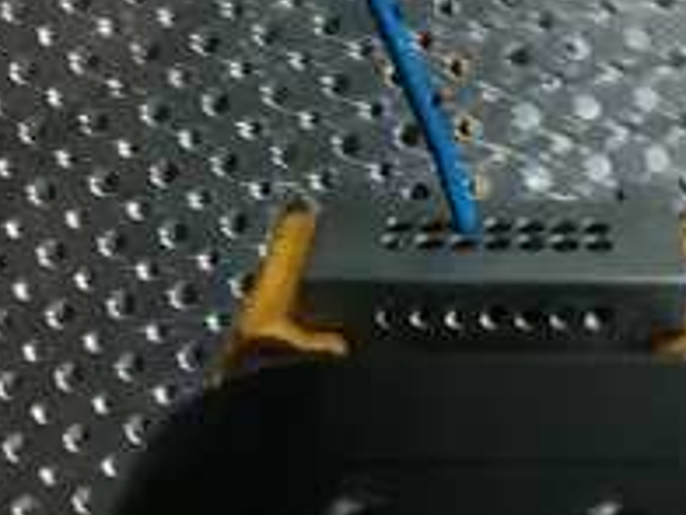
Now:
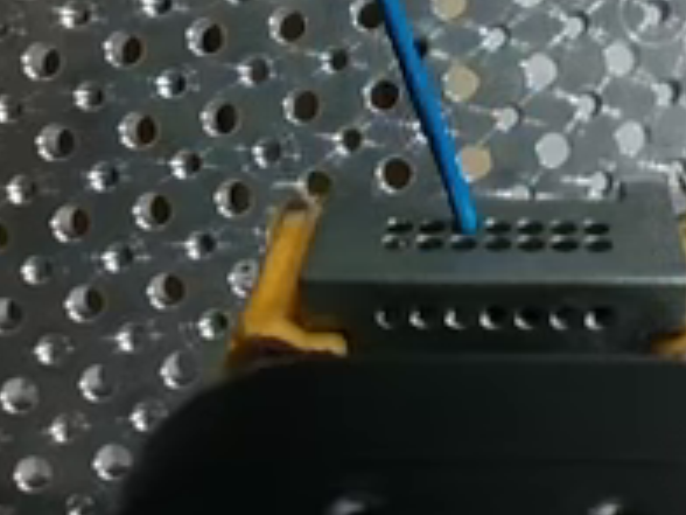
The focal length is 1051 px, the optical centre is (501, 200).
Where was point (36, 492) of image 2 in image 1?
out of view
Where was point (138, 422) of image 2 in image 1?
out of view
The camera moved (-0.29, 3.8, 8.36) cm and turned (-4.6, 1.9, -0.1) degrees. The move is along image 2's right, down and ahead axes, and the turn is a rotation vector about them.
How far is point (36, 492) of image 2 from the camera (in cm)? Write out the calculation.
Same point in image 1: out of view, so can't triangulate
Depth ≈ 27.6 cm
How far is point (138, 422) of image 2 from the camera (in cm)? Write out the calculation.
Same point in image 1: out of view, so can't triangulate
Depth ≈ 27.4 cm
